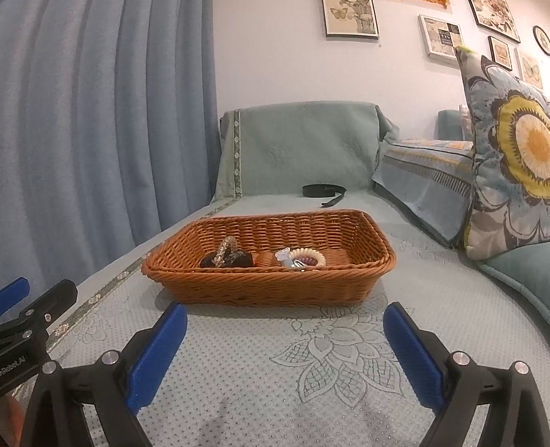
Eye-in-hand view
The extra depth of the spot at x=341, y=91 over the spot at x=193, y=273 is 93.8 cm.
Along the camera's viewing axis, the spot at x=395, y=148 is 89.3 cm out.
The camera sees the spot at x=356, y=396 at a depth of 14.7 cm.
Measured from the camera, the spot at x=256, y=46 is 117.0 cm away.
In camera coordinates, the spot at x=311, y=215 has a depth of 39.5 cm.
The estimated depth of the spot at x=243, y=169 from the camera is 117.3 cm.
